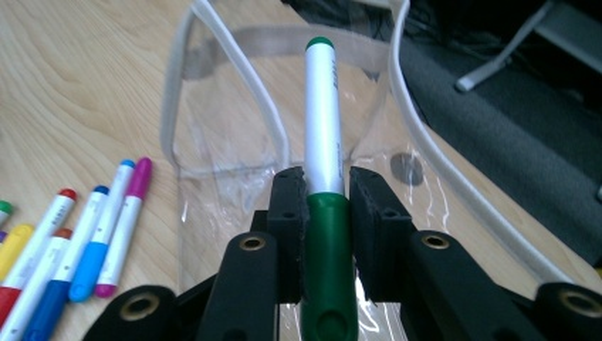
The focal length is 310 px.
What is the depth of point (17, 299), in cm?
23.6
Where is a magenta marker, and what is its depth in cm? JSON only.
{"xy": [107, 280], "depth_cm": 25.0}
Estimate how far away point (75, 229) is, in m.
0.27
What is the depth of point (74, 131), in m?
0.33
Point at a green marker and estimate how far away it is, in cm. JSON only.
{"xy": [328, 301], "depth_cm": 7.9}
